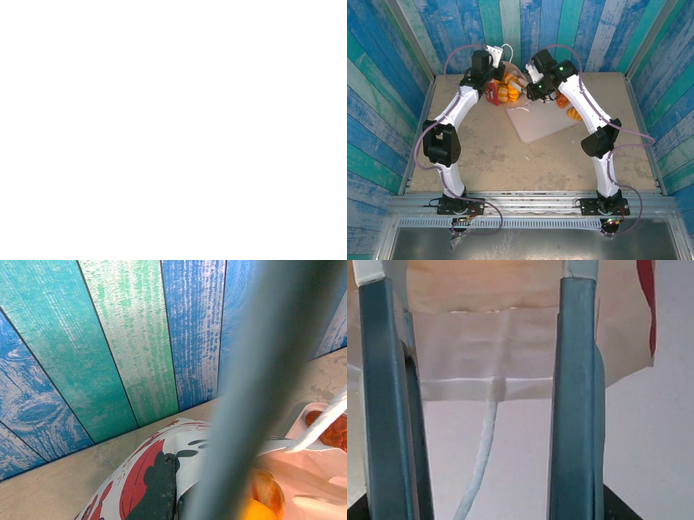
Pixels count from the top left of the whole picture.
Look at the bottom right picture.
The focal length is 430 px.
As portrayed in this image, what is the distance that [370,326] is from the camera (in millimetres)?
82

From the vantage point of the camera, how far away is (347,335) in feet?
0.61

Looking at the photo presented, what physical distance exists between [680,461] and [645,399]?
0.161 ft

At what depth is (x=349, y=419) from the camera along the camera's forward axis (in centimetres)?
33.4

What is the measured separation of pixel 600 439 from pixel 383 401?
0.04m

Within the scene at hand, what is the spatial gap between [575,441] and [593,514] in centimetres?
1.3

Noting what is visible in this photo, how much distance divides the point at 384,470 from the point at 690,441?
0.28 meters

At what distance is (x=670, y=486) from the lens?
0.32 metres

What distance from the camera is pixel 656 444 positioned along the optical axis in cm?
31.5

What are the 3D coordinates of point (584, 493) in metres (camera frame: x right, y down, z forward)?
(0.011, 0.018, 0.079)

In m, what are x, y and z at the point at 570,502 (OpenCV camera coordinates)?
(0.009, 0.020, 0.079)

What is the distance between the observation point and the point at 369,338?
3.23 inches

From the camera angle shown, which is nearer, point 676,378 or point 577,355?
point 577,355

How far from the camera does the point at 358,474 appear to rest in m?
0.34

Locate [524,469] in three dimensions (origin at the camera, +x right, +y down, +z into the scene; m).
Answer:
(0.003, 0.058, 0.322)

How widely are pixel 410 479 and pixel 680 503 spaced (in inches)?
10.95

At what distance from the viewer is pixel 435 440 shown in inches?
12.84

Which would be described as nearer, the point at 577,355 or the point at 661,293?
the point at 577,355

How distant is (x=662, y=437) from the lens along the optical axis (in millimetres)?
315

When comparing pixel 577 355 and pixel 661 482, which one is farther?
pixel 661 482
